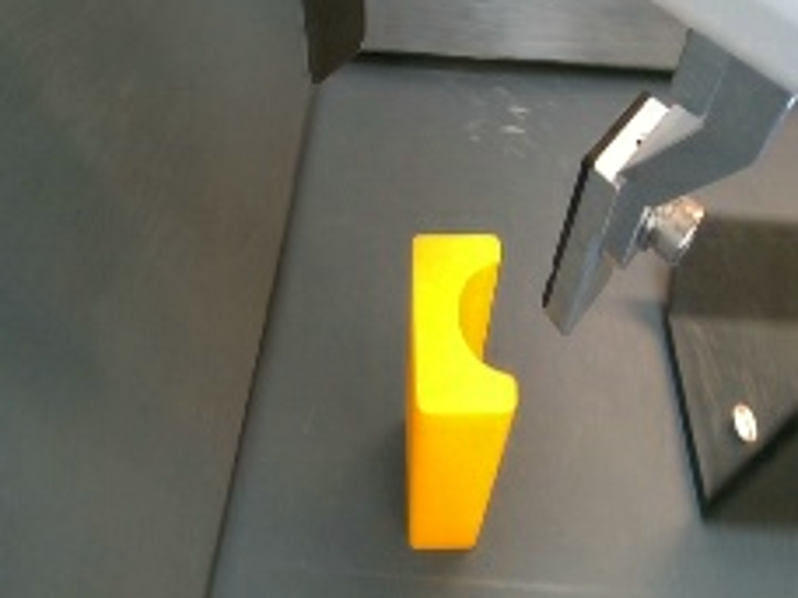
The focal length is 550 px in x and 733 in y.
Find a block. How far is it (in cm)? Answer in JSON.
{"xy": [460, 410], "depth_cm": 15.4}
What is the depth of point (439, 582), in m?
0.227
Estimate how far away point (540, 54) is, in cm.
36.4
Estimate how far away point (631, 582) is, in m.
0.228
